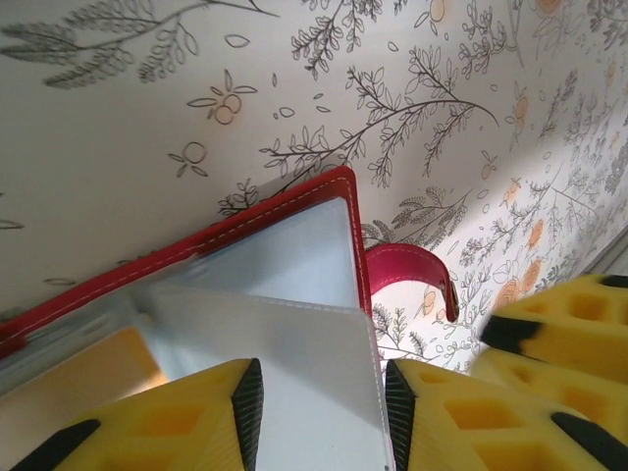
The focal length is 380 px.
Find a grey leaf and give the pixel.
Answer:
(294, 334)

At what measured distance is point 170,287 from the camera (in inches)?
3.92

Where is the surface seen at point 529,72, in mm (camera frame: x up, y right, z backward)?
(87, 113, -201)

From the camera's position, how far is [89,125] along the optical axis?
82mm

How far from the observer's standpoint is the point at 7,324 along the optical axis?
0.267 ft

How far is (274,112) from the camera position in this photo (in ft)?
0.363

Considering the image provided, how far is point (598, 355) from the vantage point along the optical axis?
108mm

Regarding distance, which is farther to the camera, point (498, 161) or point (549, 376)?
point (498, 161)

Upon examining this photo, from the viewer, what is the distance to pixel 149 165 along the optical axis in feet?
0.304

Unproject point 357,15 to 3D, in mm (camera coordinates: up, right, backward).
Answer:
(70, 13, -120)

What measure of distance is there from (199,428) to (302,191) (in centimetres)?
7.8

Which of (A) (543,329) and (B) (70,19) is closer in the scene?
(B) (70,19)

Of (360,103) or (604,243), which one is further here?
(604,243)

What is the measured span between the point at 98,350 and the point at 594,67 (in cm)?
32.5

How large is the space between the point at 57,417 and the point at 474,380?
88mm

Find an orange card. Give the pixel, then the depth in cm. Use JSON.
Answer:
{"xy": [69, 378], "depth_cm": 8.3}

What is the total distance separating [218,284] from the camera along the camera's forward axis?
108 millimetres

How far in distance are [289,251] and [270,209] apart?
0.015 metres

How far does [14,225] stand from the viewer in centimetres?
7.9
